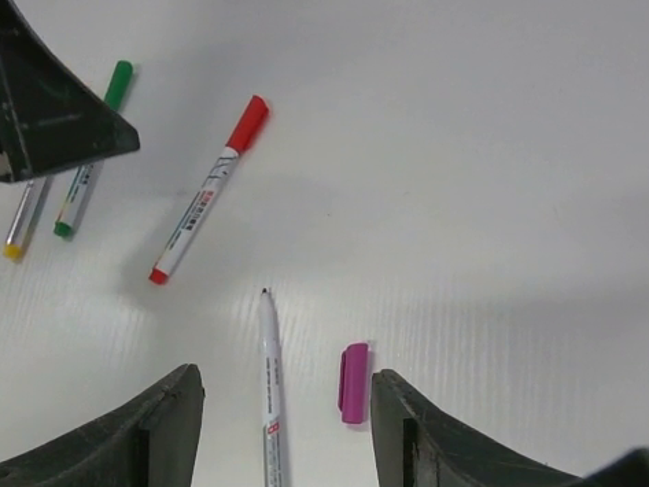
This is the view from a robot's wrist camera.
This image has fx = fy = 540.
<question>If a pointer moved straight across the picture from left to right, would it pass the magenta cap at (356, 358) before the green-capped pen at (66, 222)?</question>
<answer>no</answer>
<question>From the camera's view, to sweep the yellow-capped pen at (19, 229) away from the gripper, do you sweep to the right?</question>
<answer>no</answer>
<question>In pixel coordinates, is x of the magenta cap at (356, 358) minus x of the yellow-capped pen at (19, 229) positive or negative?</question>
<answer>positive</answer>
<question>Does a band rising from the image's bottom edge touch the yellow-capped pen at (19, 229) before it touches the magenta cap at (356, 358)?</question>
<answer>no</answer>
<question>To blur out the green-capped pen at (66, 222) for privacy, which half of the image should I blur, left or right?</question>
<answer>left</answer>
